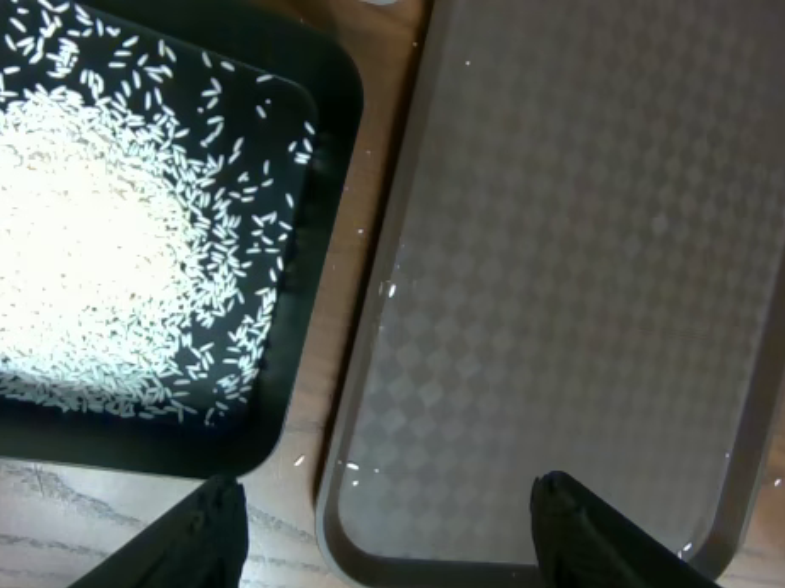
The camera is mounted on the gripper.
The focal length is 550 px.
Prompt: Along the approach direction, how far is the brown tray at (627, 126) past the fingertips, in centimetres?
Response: 25.9 cm

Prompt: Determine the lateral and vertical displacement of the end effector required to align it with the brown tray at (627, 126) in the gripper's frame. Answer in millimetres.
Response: right 140 mm, up 26 mm

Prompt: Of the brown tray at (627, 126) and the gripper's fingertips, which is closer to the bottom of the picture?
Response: the gripper's fingertips

